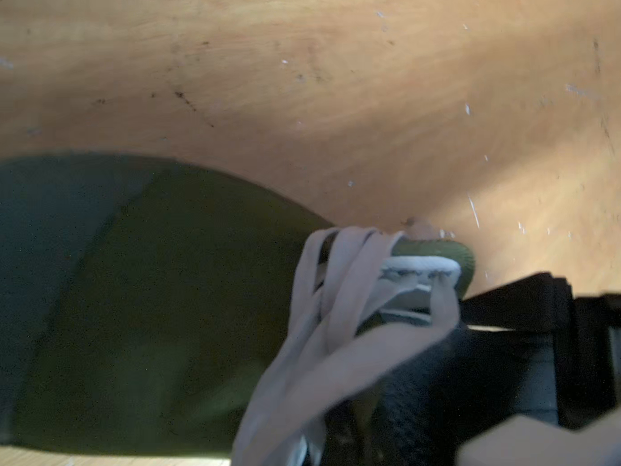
Question: Say the depth of point (x=566, y=241).
[a] 130 cm [b] 29 cm [c] 62 cm
Answer: b

Question: Is point (x=391, y=144) at less than 40 cm from the camera?
[a] Yes [b] No
Answer: a

Question: How far does the camera sit from point (x=358, y=176)?
[a] 42 cm [b] 22 cm
Answer: b

Question: Not the pixel distance, the real one: how far is point (x=566, y=241) from point (x=358, y=176)?
[a] 26 cm [b] 51 cm
Answer: a

Question: Please tell me the depth of point (x=569, y=268) as seen from the camera.
[a] 17 cm [b] 10 cm [c] 29 cm
Answer: c

Question: Looking at this photo, what's the depth of point (x=418, y=213)?
[a] 37 cm [b] 24 cm [c] 10 cm [d] 15 cm
Answer: b

Question: Any idea how far point (x=418, y=213) is from point (x=391, y=144)?
[a] 9 cm [b] 6 cm
Answer: b

Question: I want to know how far point (x=312, y=183) is from the camera.
[a] 43 cm [b] 88 cm [c] 21 cm
Answer: c

